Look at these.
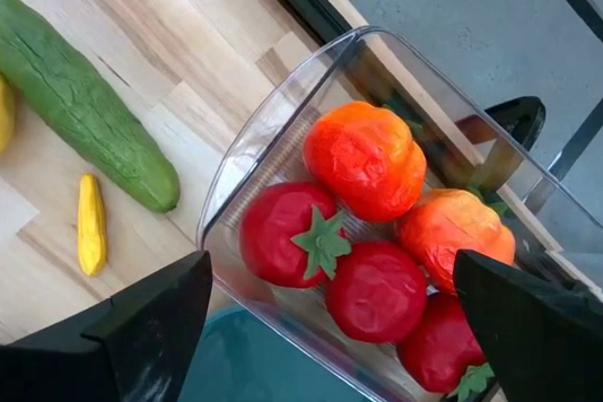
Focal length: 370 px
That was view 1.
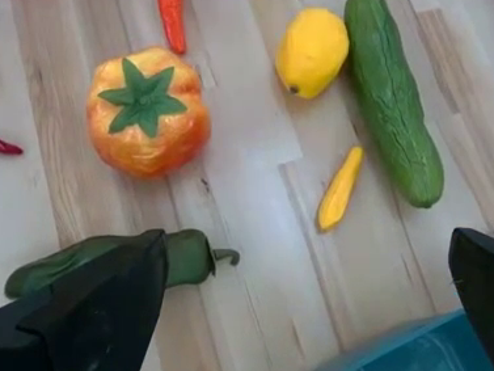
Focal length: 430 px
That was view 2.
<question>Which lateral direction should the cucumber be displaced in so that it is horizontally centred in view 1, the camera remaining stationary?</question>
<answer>Right</answer>
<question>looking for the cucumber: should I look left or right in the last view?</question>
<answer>Right</answer>
